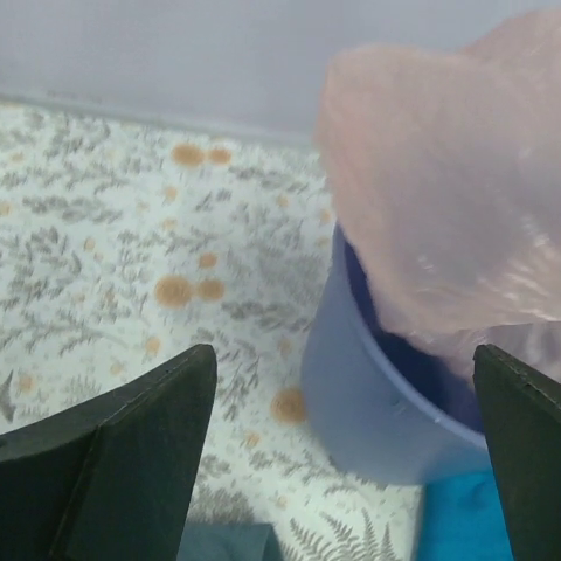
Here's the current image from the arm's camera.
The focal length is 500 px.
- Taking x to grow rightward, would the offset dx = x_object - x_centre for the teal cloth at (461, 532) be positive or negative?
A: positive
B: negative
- A
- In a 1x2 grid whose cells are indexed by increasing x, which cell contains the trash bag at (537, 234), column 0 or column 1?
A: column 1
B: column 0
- A
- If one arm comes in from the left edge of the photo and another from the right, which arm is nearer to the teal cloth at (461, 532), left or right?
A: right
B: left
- A
